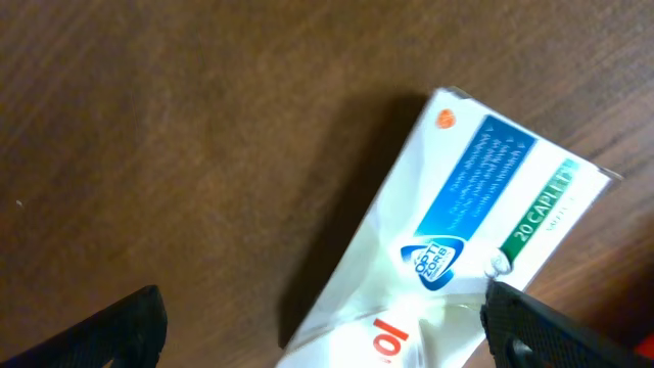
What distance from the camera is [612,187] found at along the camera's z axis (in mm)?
103

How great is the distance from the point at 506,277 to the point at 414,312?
29 millimetres

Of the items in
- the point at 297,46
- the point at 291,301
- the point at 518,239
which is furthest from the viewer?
the point at 291,301

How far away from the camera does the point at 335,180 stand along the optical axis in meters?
0.121

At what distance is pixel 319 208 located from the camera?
12.4 cm

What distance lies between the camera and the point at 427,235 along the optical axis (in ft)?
0.322

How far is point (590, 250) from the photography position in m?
0.109

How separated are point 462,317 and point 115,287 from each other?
5.92 inches

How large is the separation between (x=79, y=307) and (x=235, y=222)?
10.0 cm

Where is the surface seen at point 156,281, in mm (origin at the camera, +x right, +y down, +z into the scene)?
(-77, 44, 149)

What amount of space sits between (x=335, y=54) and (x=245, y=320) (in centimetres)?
11.4

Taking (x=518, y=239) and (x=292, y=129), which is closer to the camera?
(x=518, y=239)

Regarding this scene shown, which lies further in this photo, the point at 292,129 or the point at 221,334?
the point at 221,334

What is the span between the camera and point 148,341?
3.40 inches

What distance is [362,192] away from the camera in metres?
0.120

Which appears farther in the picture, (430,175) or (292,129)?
(292,129)

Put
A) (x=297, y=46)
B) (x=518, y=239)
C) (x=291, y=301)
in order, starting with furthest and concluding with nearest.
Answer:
(x=291, y=301) → (x=297, y=46) → (x=518, y=239)

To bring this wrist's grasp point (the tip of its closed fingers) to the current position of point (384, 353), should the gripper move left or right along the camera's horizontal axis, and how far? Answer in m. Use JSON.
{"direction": "right", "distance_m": 0.019}

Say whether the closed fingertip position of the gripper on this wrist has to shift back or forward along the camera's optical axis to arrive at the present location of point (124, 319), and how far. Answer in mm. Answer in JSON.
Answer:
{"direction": "back", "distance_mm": 19}

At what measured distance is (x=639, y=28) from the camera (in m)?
0.094

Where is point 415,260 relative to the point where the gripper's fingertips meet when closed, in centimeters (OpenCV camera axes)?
(2.7, -1.1, 0.5)

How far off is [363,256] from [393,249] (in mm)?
10

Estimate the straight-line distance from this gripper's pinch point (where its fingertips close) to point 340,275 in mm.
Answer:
16

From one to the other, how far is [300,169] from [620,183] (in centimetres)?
10.4

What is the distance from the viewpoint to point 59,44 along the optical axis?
135mm

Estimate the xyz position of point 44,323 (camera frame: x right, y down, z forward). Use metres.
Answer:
(-0.146, 0.071, 0.169)

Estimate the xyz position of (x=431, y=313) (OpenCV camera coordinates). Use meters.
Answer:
(0.032, 0.040, 0.103)
